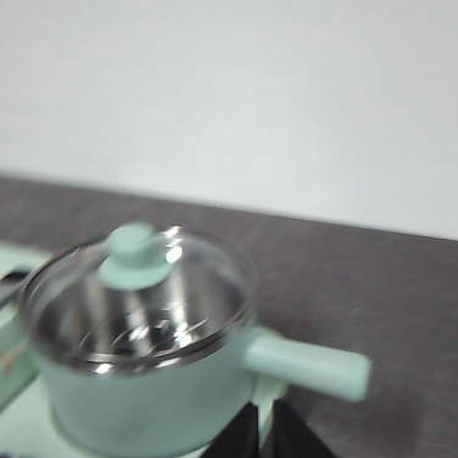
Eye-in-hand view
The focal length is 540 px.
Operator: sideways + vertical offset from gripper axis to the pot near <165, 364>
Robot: left 58 millimetres, down 85 millimetres
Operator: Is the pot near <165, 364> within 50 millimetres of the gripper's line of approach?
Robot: no
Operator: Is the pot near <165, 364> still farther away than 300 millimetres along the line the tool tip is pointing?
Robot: no
